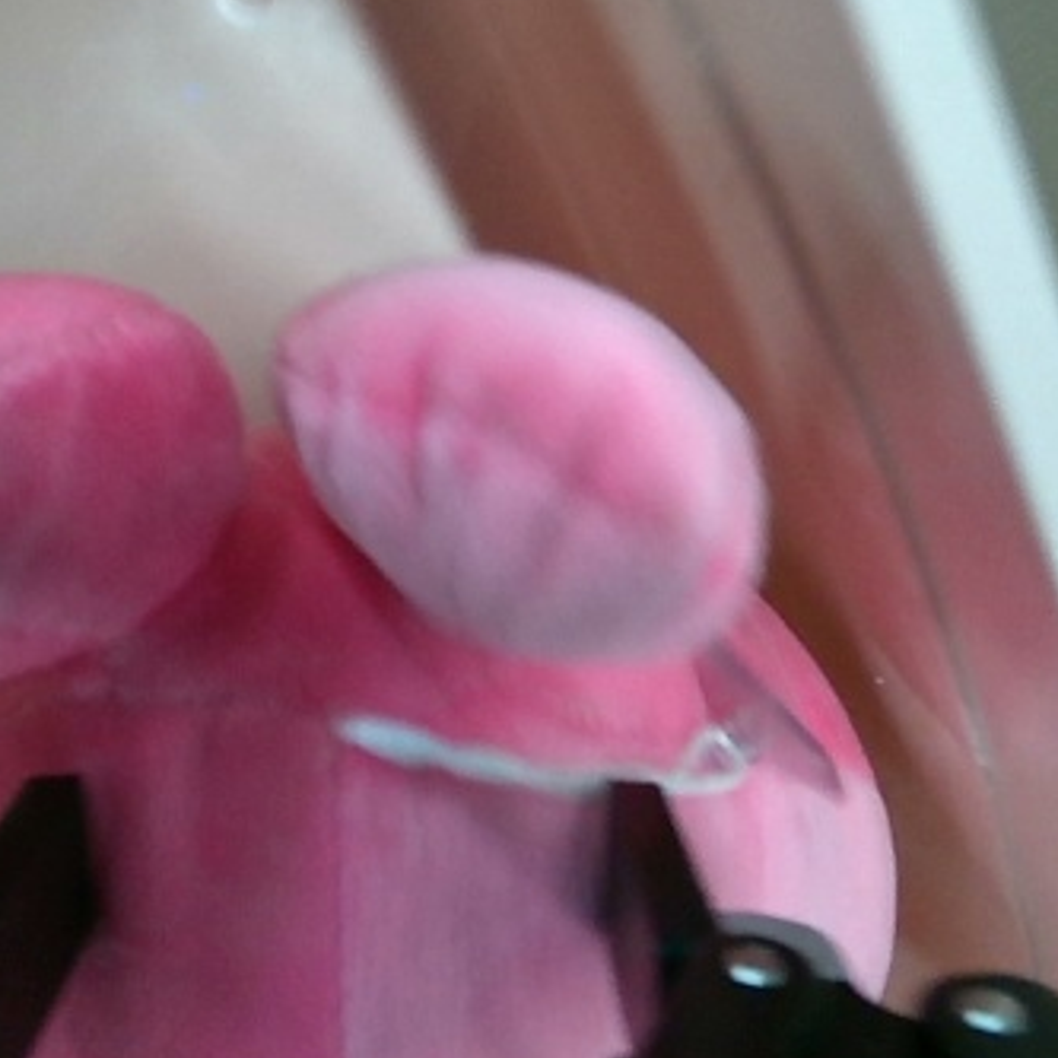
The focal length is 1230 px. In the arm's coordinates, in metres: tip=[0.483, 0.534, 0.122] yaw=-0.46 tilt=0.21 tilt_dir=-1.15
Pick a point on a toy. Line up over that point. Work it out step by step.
Toy: at (347, 659)
Going straight down, the gripper lands at: (355, 840)
Offset right in the image ~ 0.000 m
Offset up in the image ~ 0.028 m
Image right, in the arm's axes = (cos(yaw), sin(yaw)) = (cos(-0.46), sin(-0.46)) = (0.896, -0.444)
Image up, in the arm's axes = (-sin(yaw), cos(yaw)) = (0.444, 0.896)
Move = offset right * image right + offset up * image up = 0.000 * (0.896, -0.444) + 0.028 * (0.444, 0.896) = (0.012, 0.025) m
New position = tip + move = (0.483, 0.534) + (0.012, 0.025) = (0.495, 0.559) m
Distance to move = sqrt(0.012**2 + 0.025**2) = 0.028 m
Lined up already (within 0.02 m)? 0.028 >= 0.02, so no
